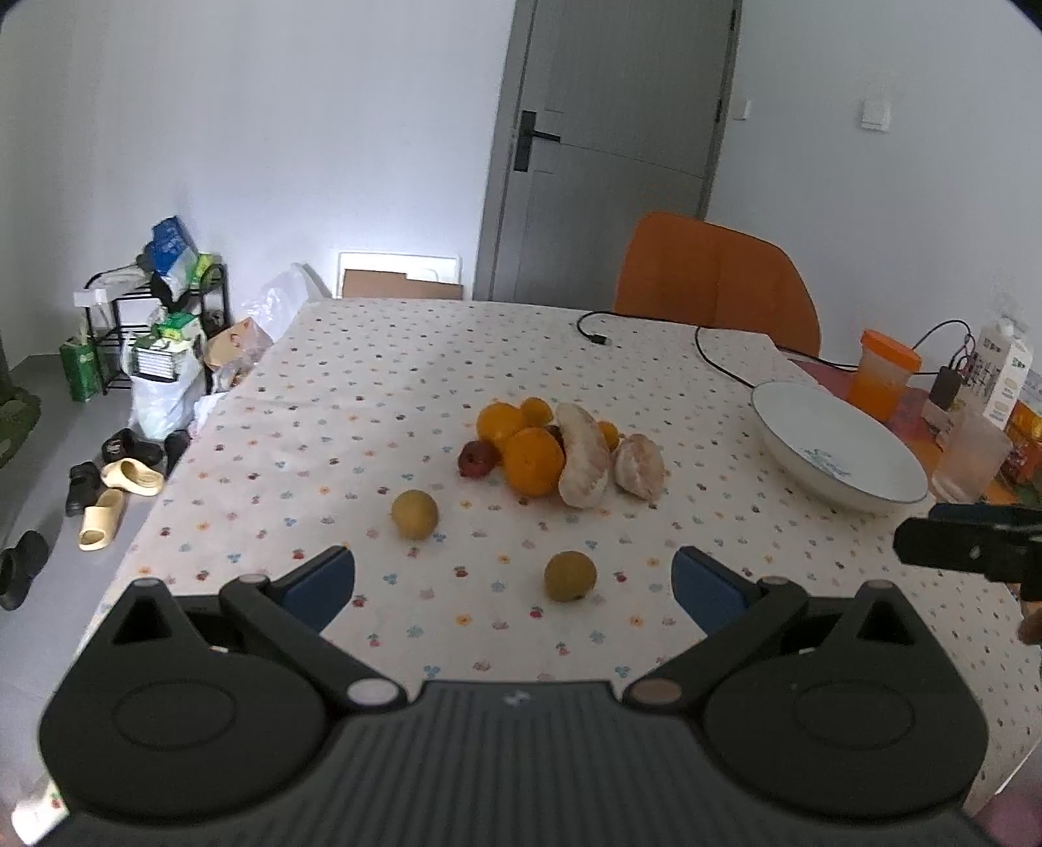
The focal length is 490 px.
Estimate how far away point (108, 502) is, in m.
1.083
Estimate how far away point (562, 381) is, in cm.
46.2
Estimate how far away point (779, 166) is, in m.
1.256
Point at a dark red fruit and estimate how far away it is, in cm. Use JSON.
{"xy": [479, 457], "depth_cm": 31.3}
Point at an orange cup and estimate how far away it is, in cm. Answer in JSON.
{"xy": [887, 363], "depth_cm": 51.2}
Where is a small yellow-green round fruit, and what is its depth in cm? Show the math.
Position in the image: (414, 510)
Edge pixels: (414, 490), (414, 539)
Size in the image = 539 - 490 = 49 px
Actual size ≈ 2.8 cm
Depth = focal length · actual size / size in the image = 490 · 2.8 / 49 = 28.0 cm
